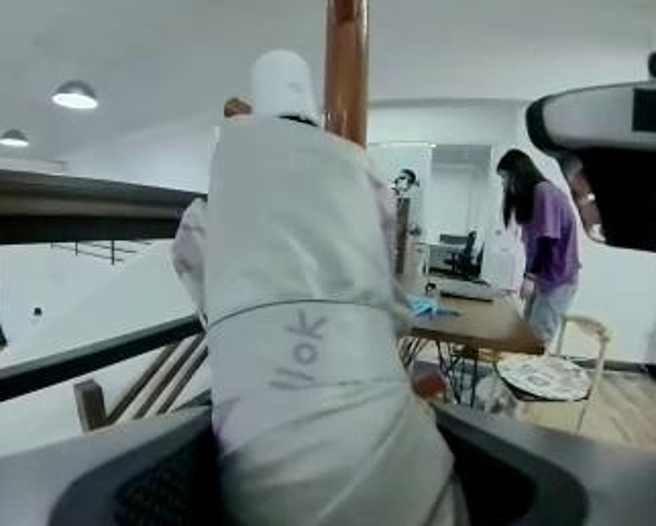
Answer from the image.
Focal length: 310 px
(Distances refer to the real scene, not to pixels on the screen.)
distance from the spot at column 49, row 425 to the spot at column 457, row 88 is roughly 3.97m
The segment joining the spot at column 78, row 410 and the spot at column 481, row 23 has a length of 4.34m.
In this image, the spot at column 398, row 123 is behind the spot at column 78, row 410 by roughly 2.73m.
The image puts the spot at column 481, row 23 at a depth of 2.17m.
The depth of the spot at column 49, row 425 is 1.43m.
